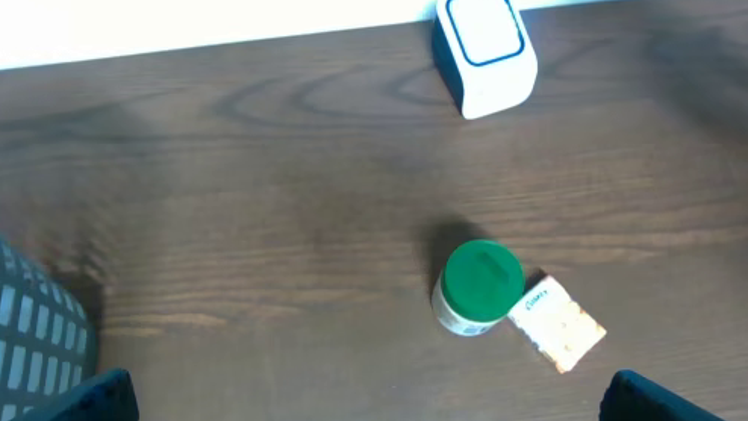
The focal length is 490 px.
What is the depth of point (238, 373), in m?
0.456
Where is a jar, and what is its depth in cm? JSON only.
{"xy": [477, 291], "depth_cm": 40.6}
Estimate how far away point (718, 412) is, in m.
0.444
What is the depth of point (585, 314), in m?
0.448
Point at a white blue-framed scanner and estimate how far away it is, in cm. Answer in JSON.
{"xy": [485, 55], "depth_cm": 52.4}
